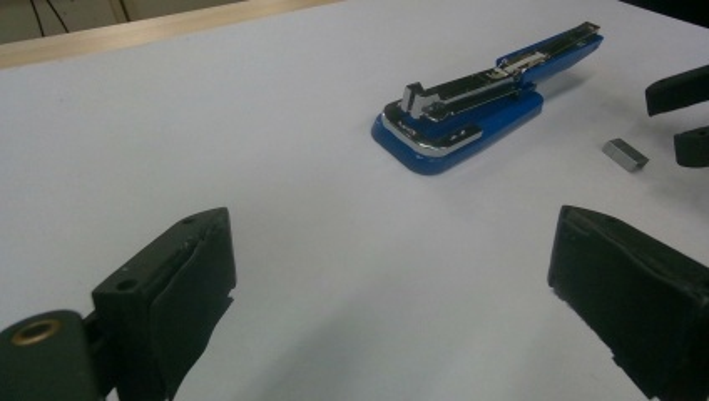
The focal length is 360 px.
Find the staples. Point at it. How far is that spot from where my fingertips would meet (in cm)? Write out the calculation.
Where the fingertips would meet: pixel (385, 224), depth ≈ 11.4 cm
Staples: pixel (627, 154), depth ≈ 23.7 cm
Forward = object depth − fingertip depth = 23.7 − 11.4 = 12.3 cm
Right of the fingertips ≈ 17.0 cm
Down from the fingertips ≈ -3.8 cm
Total distance = √(forward² + right² + down²) = √(12.3² + 17.0² + (-3.8)²) = 21.3 cm
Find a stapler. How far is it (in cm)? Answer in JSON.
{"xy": [487, 94], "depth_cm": 23.8}
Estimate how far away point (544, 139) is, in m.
0.253
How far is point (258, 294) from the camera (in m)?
0.158
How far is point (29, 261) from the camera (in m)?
0.158
